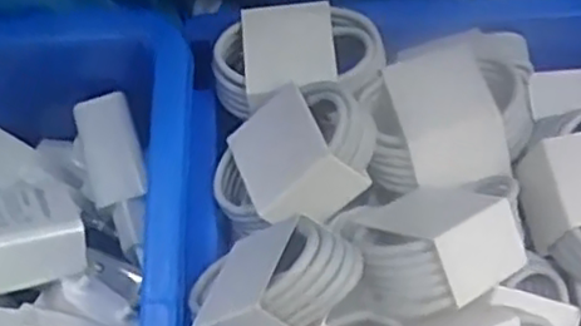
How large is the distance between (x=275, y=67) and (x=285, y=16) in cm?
2.2

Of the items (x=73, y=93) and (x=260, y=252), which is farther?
(x=73, y=93)

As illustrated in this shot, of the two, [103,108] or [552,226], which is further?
[103,108]

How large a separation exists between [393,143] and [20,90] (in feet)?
0.527

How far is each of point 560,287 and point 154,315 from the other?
142 mm

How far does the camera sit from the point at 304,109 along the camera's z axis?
0.294m

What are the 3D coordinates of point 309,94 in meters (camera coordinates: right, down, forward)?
(0.007, -0.025, 0.296)

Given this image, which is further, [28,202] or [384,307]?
[28,202]

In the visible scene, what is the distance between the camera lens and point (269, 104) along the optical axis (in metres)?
0.304

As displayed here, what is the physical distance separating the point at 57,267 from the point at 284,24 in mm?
124

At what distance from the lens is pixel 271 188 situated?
0.290m

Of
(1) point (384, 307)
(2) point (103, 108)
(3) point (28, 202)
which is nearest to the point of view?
(1) point (384, 307)

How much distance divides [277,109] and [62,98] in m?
0.103

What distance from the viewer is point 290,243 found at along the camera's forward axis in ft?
0.837

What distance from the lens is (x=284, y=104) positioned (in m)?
0.301

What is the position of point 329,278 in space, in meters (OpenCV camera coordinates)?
(0.012, 0.035, 0.249)

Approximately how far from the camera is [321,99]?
29.4cm

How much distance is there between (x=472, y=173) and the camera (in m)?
0.301

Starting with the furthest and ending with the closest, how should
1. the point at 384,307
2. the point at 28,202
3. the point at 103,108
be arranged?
the point at 103,108 → the point at 28,202 → the point at 384,307

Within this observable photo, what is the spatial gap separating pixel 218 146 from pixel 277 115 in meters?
0.032

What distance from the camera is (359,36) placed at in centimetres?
31.8

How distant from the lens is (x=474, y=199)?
0.298 metres

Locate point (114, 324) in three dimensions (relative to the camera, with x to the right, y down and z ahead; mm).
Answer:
(-63, 58, 295)
